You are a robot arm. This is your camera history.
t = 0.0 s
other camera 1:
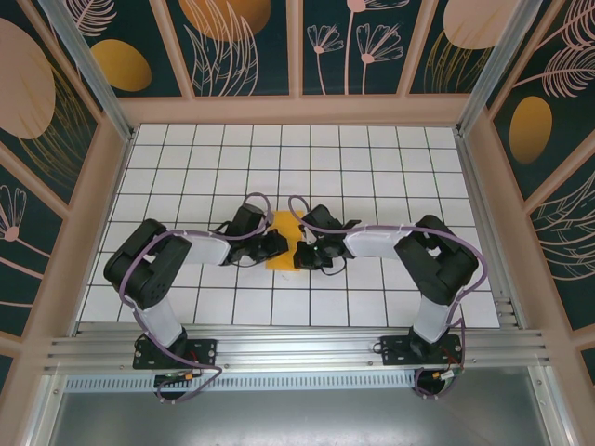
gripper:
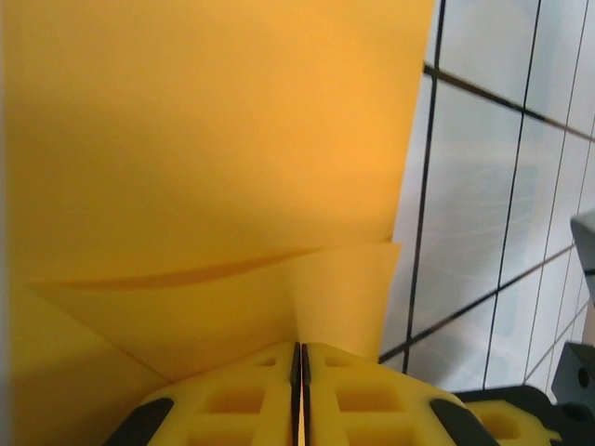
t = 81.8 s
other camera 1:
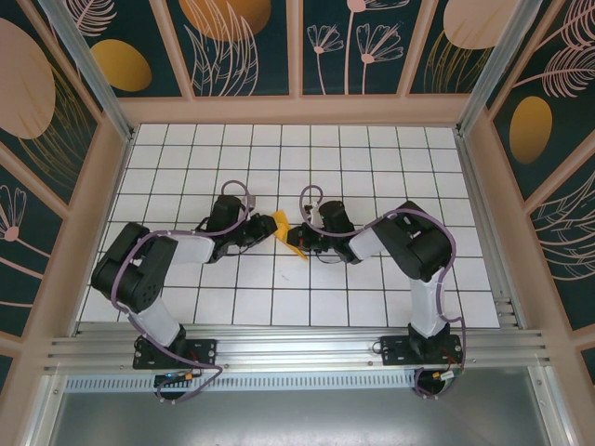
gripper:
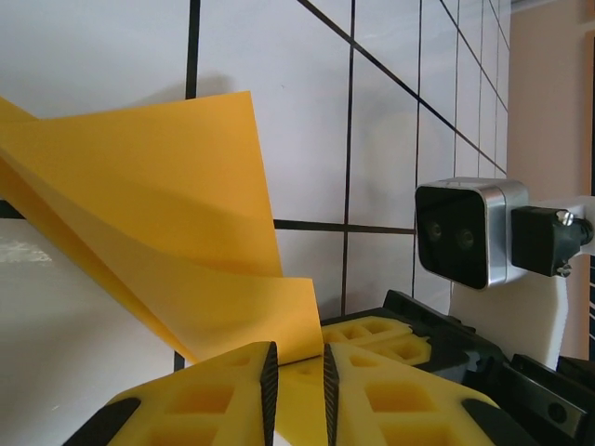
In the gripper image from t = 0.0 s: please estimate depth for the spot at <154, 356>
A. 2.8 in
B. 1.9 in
A.
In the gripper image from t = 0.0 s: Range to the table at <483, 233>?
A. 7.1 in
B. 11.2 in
A.
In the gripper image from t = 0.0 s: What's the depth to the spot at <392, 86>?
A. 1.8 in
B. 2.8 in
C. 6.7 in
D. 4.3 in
D.
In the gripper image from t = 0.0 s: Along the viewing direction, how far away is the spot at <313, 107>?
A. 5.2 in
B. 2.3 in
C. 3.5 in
C.
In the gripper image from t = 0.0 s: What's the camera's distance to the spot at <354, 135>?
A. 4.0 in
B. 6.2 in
A.
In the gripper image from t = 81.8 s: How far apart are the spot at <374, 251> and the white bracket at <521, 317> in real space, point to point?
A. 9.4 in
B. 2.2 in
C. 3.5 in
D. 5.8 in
C.
